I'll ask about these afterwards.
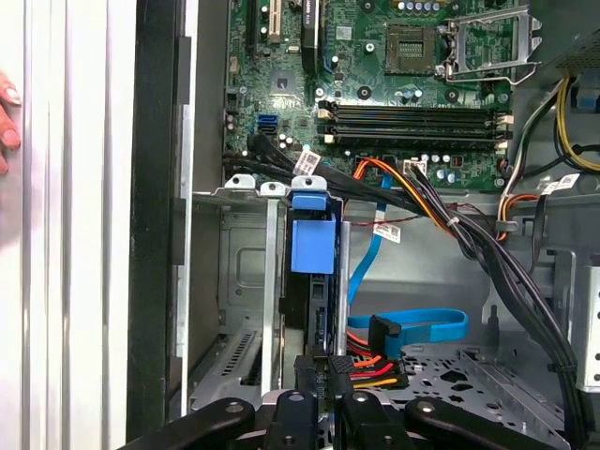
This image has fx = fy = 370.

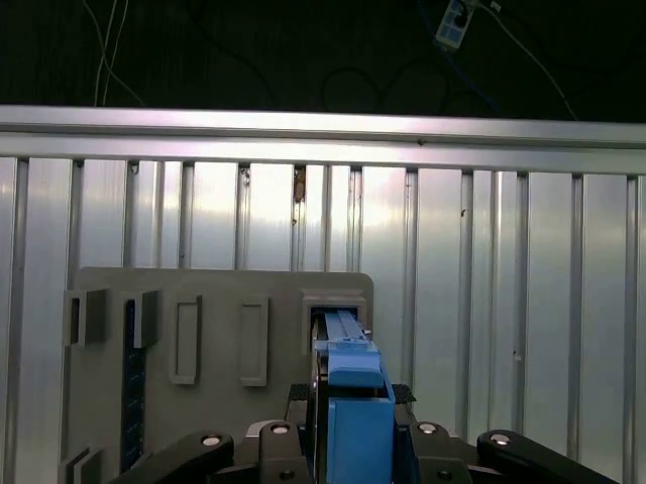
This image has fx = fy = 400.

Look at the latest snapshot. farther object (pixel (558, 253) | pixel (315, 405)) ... pixel (558, 253)
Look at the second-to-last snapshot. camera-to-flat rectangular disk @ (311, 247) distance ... 186 mm
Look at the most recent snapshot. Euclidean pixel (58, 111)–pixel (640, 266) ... 433 mm
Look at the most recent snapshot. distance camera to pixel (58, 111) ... 284 mm
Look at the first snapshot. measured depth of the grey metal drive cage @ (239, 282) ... 344 mm
